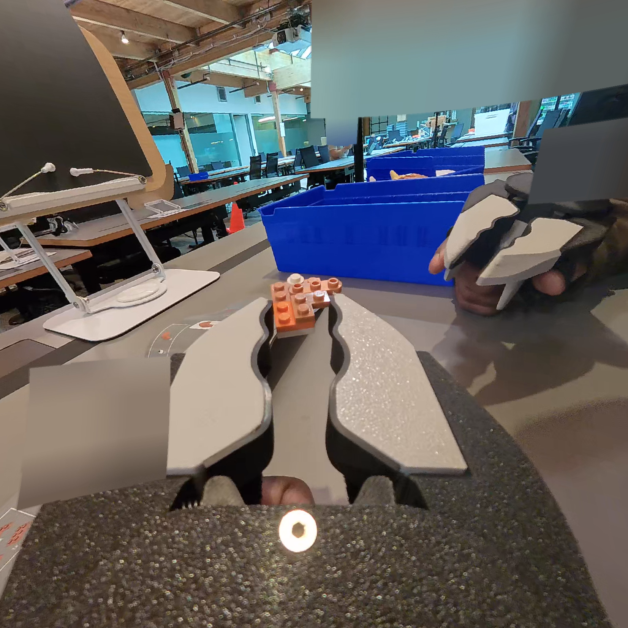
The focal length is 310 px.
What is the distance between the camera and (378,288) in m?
0.41

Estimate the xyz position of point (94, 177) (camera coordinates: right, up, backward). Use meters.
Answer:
(-0.320, 0.197, -0.436)

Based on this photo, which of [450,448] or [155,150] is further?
[155,150]

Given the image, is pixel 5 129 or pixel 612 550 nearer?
pixel 612 550

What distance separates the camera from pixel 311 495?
0.562 ft

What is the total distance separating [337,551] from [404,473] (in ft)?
0.07

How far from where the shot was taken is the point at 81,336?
0.37 metres

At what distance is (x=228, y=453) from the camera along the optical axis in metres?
0.06

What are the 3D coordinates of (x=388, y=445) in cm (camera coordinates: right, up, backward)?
(1.6, -2.9, -6.7)

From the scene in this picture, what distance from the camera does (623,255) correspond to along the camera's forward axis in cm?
31.6

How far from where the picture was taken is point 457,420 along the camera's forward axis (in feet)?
0.24

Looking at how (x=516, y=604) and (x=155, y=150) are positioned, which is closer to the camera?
(x=516, y=604)

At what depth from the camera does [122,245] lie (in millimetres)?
1714

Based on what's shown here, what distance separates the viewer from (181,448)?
0.213 ft

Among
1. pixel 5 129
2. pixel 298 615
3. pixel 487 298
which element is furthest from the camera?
pixel 5 129

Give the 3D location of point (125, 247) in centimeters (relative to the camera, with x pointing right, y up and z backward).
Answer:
(-109.6, 38.1, -174.2)

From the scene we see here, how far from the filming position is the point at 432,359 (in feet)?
0.30

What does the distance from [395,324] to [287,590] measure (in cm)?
29.8

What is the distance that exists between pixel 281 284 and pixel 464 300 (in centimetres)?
23.9

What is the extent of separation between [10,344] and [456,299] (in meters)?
0.55

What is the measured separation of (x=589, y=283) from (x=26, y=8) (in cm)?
77.8

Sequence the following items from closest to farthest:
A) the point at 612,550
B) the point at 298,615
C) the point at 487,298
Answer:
1. the point at 298,615
2. the point at 612,550
3. the point at 487,298

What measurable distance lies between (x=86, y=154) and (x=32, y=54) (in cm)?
12.3
